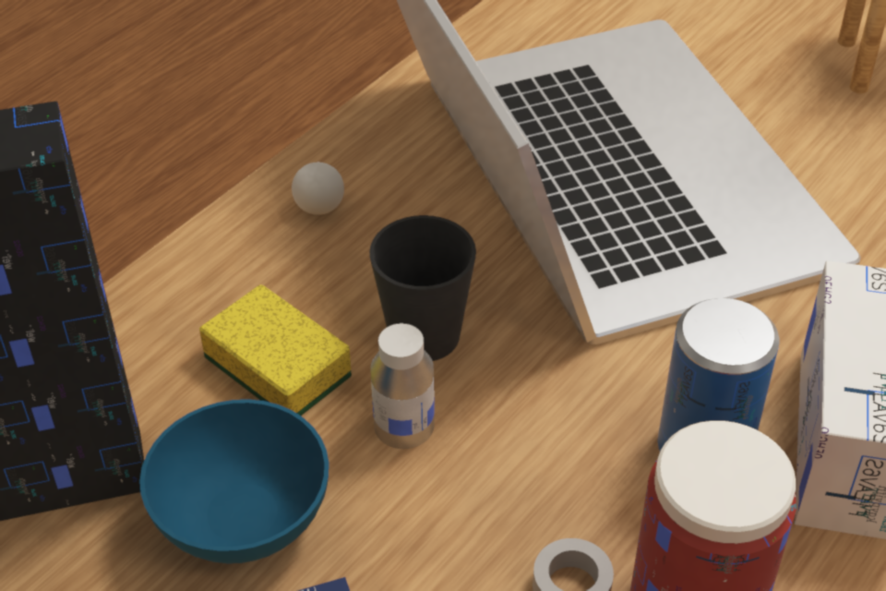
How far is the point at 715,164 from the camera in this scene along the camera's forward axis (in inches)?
46.91

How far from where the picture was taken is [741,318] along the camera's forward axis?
91.7 centimetres

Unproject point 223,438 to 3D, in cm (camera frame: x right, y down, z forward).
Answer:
(-15.1, 9.8, 97.5)

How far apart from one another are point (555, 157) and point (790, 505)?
0.478m

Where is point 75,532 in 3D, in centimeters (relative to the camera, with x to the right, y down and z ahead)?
(-24.7, 15.9, 95.0)

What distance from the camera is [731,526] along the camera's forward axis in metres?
0.776

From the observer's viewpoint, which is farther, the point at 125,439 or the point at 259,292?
the point at 259,292

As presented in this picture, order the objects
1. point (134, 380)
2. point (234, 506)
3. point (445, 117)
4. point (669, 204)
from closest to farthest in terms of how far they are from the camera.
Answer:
point (234, 506) < point (134, 380) < point (669, 204) < point (445, 117)

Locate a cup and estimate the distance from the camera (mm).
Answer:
(425,264), 1060 mm

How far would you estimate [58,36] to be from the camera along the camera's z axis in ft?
9.636

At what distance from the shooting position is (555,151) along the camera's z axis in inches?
47.34

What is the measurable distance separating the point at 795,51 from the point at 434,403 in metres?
0.542

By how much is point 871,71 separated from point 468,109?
1.354 ft

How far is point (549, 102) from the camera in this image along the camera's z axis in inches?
49.24

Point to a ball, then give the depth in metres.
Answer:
[317,188], 1.137 metres

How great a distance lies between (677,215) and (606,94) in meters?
0.164

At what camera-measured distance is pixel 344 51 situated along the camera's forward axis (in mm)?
2897

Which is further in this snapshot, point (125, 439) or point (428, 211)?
point (428, 211)

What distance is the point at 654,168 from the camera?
1.188 meters
